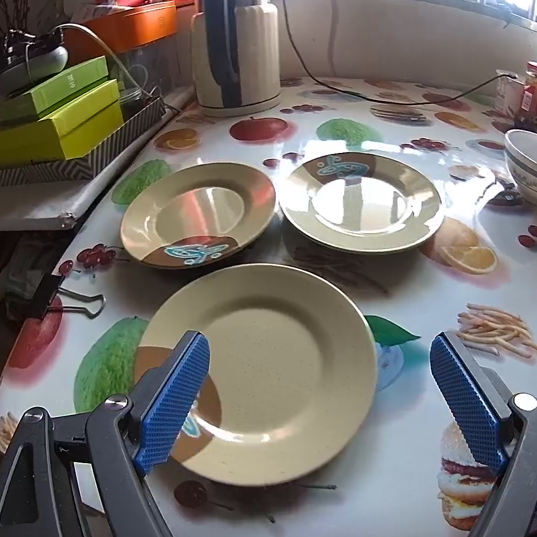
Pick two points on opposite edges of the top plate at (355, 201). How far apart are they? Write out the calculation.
Physical span ≈ 14.6 cm
Edges: (280, 191), (443, 214)
Span in the image = sqrt((443 - 280)^2 + (214 - 191)^2) = 165 px
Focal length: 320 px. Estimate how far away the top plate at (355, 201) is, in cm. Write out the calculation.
Depth = focal length * physical span / span in the image = 320 * 14.6 / 165 = 28.3 cm
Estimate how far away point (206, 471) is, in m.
0.130
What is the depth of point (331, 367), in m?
0.183
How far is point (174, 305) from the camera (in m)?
0.205
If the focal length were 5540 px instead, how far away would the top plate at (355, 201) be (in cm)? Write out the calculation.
Depth = focal length * physical span / span in the image = 5540 * 14.6 / 165 = 490.2 cm
